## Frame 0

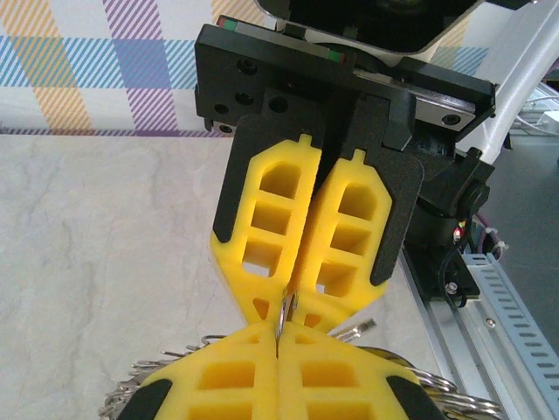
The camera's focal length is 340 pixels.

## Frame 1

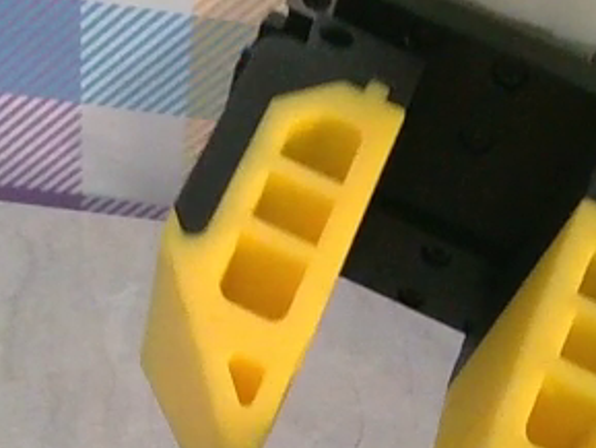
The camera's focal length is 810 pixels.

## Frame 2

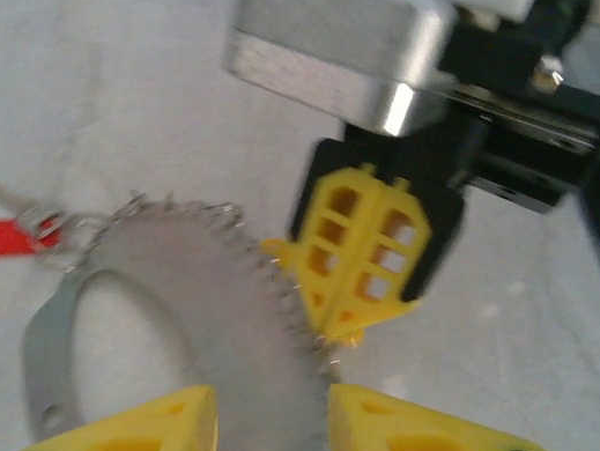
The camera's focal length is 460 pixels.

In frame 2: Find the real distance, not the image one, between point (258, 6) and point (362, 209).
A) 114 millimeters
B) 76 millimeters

B)

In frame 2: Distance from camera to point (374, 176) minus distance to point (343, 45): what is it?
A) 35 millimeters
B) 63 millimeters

B)

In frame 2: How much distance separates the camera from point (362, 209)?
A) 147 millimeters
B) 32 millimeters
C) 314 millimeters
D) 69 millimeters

A)

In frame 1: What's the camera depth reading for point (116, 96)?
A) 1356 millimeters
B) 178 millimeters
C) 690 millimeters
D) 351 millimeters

C)

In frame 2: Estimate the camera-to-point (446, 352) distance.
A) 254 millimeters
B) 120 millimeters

A)

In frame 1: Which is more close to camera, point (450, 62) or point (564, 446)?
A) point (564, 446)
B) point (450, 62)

A)

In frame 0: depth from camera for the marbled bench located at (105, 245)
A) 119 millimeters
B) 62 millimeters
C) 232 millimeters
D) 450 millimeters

D)

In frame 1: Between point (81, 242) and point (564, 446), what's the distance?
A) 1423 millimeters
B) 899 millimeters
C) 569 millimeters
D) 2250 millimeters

C)

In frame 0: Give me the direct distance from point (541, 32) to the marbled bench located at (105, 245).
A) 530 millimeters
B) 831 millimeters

A)

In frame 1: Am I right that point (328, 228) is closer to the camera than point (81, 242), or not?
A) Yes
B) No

A)

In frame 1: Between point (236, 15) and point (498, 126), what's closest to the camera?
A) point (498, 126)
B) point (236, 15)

A)

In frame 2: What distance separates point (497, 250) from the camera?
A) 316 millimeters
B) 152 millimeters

A)

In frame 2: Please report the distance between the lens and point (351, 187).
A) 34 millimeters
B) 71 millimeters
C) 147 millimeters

C)

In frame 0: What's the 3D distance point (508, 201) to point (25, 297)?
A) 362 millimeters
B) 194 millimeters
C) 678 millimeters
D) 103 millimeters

C)

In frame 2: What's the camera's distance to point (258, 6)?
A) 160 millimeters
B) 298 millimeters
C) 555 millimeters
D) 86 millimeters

D)

